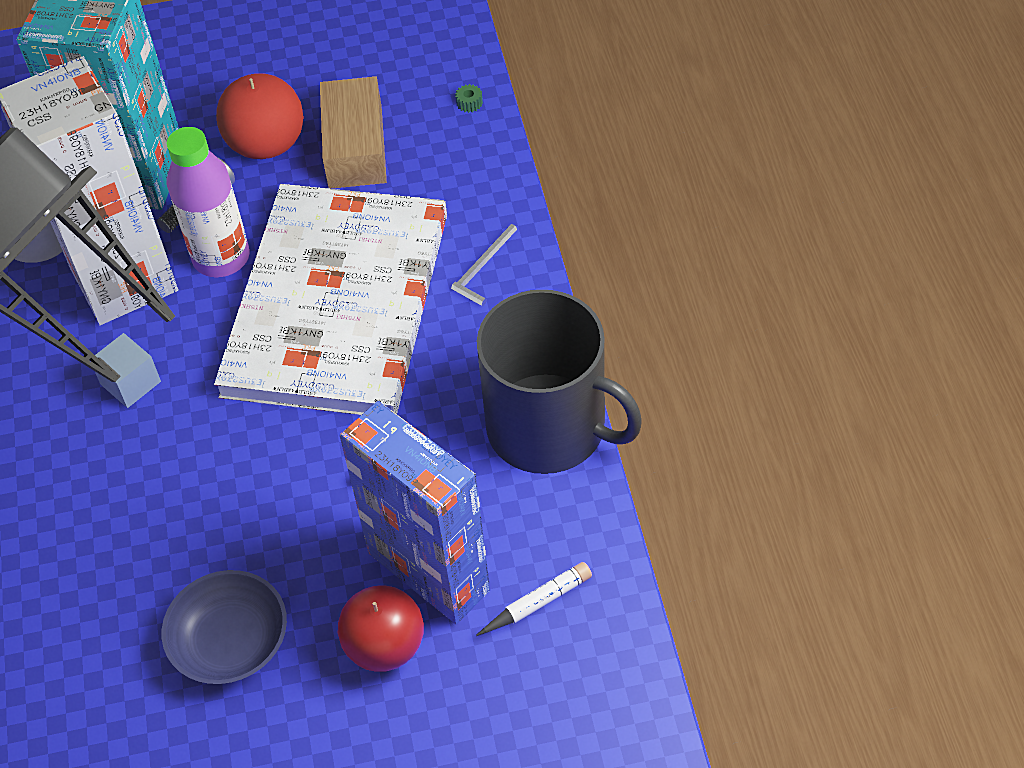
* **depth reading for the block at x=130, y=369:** 4.2 ft
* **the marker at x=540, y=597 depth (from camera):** 3.9 ft
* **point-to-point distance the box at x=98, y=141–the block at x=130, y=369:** 0.6 ft
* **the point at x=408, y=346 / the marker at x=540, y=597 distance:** 0.8 ft
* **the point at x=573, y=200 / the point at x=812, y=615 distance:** 2.4 ft
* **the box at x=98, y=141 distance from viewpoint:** 4.0 ft
